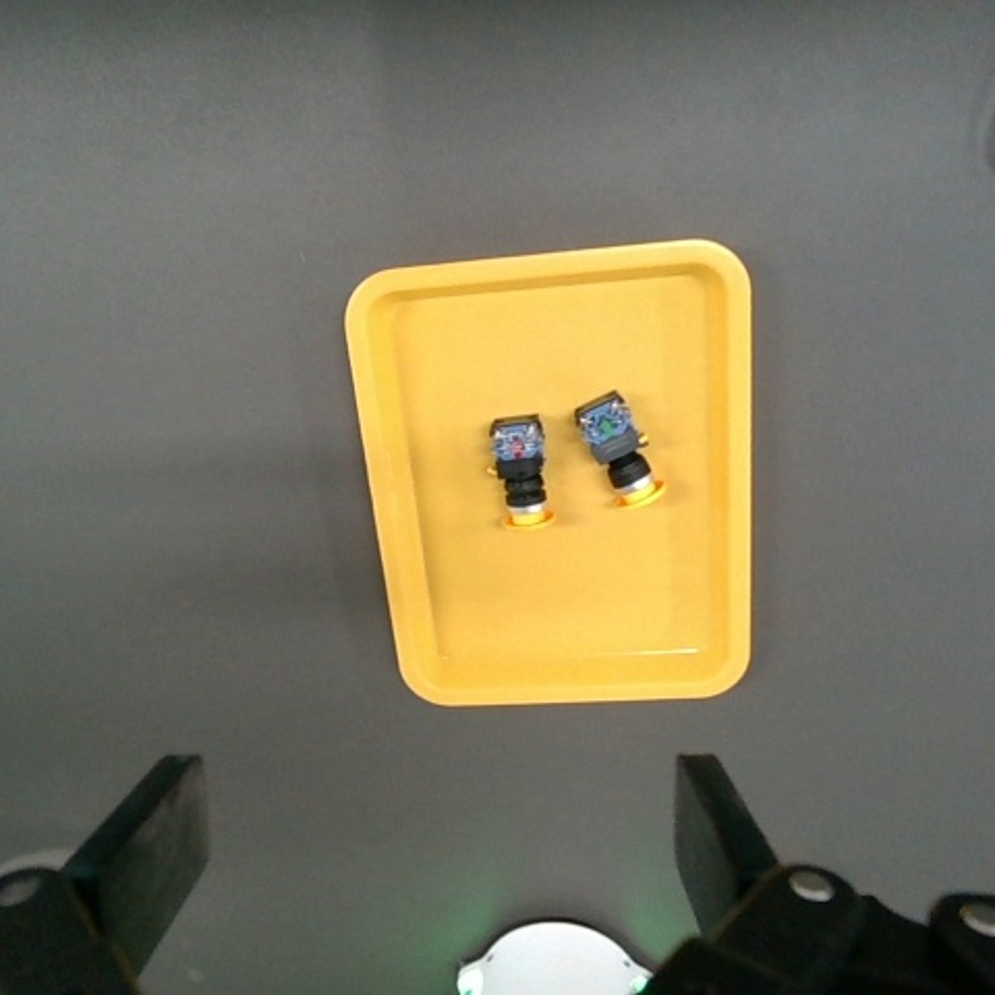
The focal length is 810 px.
20 centimeters wide hole, the yellow tray at (x=604, y=606) pass or not
Return a boolean.
false
What's the z-distance of the yellow tray at (x=604, y=606) from the camera, in centimetres?
62.5 centimeters
